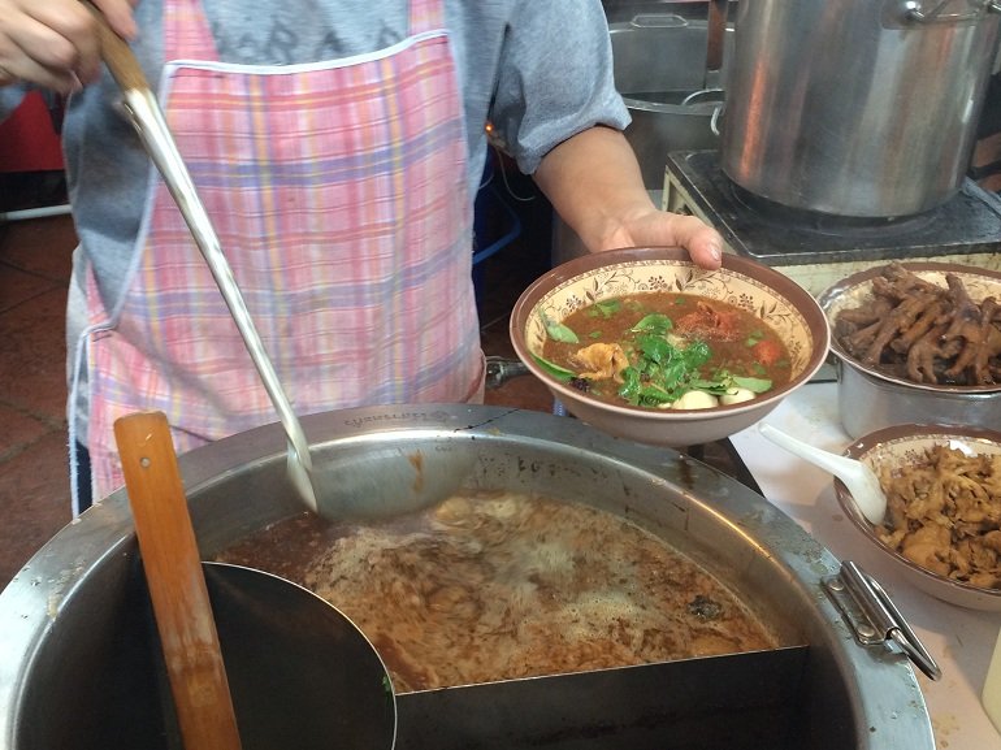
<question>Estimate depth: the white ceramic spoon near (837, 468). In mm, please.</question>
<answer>949</answer>
